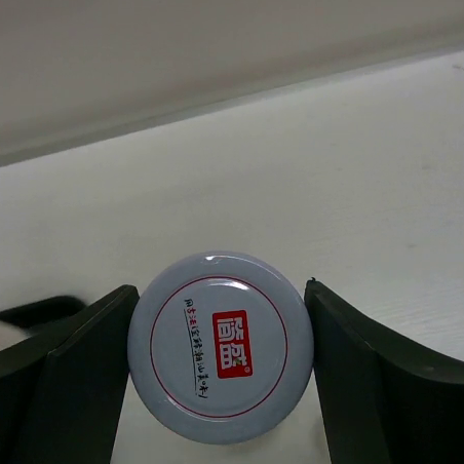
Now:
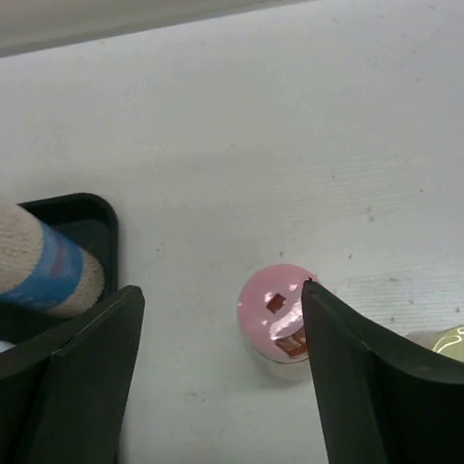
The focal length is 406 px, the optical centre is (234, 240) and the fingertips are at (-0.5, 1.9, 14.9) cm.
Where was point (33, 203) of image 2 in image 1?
[7, 312]
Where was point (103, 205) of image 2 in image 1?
[77, 305]
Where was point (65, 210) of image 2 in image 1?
[41, 313]
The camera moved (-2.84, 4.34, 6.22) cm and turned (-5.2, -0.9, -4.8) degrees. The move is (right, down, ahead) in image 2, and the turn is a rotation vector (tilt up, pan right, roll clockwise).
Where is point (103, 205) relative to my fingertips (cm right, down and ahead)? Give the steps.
Same point in image 1: (77, 305)
Lens distortion: small
Without the rotation = (77, 305) rotated by (5.2, 0.9, 4.8) degrees = (82, 255)
Parallax in y = 255 - 205 = 50 px
Pixels from centre = 255 - 240 = 15 px
Depth = (focal length * move down - pixels from centre * move ahead) / parallax = (406 * 4.34 - 15 * 6.22) / 50 = (1762.04 - 93.3) / 50 = 1668.74 / 50 = 33.4 cm
Right of the camera = (x - centre x) * depth / focal length = (103 - 234) * 33.4 / 406 = -10.8 cm
Down from the camera = (y - centre y) * depth / focal length = (205 - 240) * 33.4 / 406 = -2.9 cm
Offset = (right, down, depth) - fingertips = (-10.8, -2.9, 33.4) - (-0.5, 1.9, 14.9) = (-10.3, -4.8, 18.5) cm
Between the fingers? no
